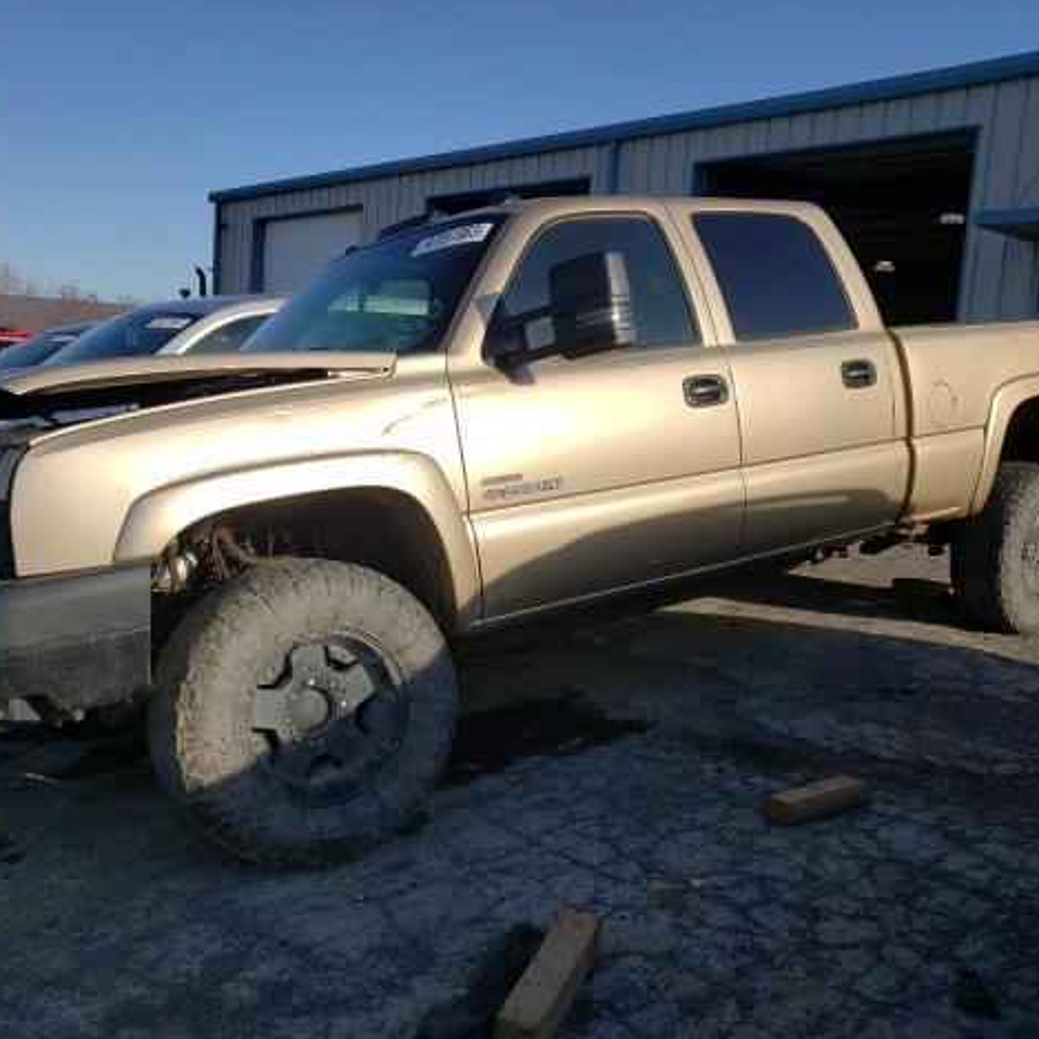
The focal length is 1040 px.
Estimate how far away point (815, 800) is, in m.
3.15
